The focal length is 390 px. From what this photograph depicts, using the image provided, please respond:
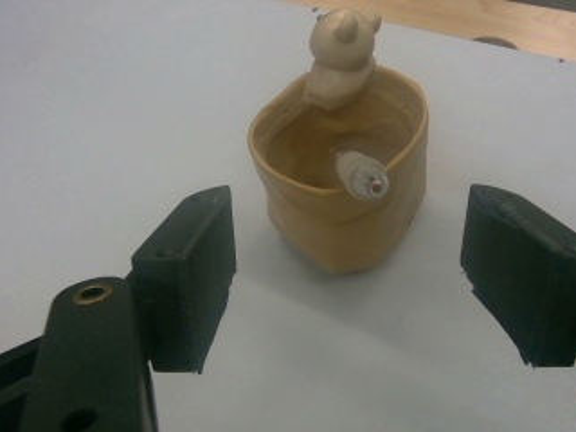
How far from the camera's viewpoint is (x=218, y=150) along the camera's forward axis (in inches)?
10.45

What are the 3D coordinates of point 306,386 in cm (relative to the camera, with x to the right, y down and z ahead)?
(0.9, 7.8, 17.9)

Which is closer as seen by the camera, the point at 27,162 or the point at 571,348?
the point at 571,348

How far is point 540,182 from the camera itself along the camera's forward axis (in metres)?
0.218

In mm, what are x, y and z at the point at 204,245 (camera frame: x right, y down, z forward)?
(-17, 6, 83)

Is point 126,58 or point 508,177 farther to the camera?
point 126,58

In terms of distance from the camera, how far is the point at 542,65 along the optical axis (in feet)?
0.882

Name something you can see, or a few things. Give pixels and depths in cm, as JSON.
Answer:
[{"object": "pen-like stick", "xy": [360, 173], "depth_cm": 13.2}, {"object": "soft tan cup", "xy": [342, 225], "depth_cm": 15.8}]

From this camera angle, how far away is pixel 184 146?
0.272 m

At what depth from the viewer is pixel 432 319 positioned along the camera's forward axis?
0.610ft

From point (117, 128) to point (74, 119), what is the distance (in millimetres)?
39

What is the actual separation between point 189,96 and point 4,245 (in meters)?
0.153

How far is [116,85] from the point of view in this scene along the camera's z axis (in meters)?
0.318

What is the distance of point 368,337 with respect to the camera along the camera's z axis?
0.610ft

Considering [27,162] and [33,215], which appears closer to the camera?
[33,215]

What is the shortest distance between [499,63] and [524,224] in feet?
0.829

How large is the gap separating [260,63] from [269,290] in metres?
0.190

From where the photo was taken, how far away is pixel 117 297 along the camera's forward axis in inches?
2.77
